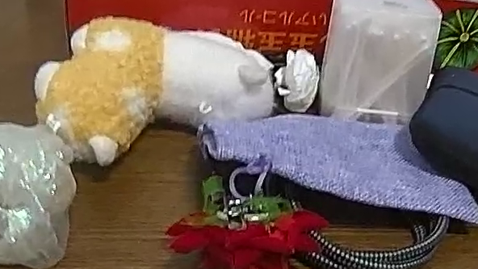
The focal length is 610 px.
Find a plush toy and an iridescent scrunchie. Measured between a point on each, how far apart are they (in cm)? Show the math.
Plush toy: at (144, 85), depth ≈ 32.2 cm
Iridescent scrunchie: at (7, 206), depth ≈ 24.2 cm
Gap in the image plane ≈ 8.4 cm
Depth gap = 32.2 − 24.2 = 8.0 cm
Straight-line distance = √(gap in the image plane² + depth gap²) = √(8.4² + 8.0²) = 11.6 cm
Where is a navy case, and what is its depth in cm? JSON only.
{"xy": [471, 141], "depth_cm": 29.2}
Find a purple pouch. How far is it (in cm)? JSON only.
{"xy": [338, 166], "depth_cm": 28.5}
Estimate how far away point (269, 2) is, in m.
0.38
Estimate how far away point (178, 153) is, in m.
0.34
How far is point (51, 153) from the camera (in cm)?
25.3
